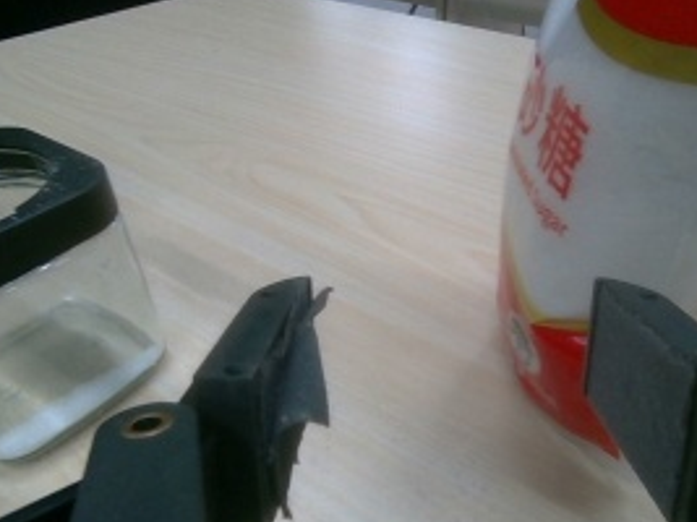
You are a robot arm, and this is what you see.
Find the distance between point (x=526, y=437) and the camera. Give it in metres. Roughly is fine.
0.20
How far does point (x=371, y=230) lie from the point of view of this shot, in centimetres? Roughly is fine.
30
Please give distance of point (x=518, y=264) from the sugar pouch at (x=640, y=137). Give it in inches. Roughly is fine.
2
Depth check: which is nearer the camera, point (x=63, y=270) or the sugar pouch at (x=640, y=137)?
sugar pouch at (x=640, y=137)
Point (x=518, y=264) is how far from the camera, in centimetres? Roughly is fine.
17
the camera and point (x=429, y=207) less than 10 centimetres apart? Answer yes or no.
no
